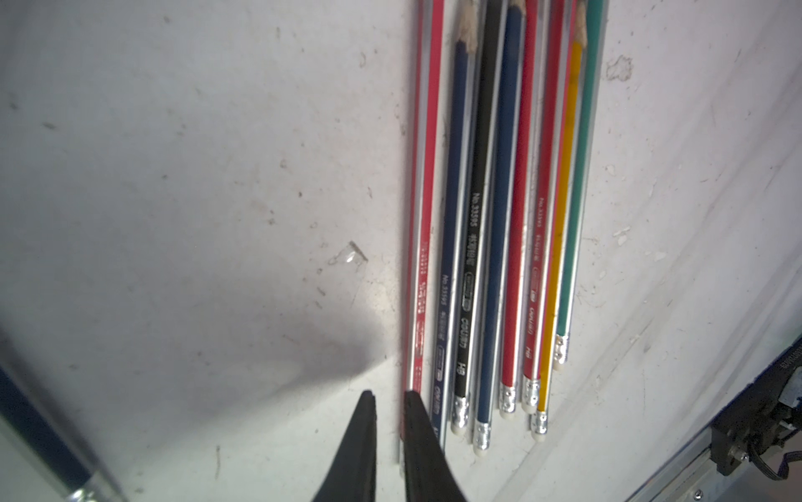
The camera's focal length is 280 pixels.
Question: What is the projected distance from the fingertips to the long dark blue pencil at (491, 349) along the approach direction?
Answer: ~28 mm

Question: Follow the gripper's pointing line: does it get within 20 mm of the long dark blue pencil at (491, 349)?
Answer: no

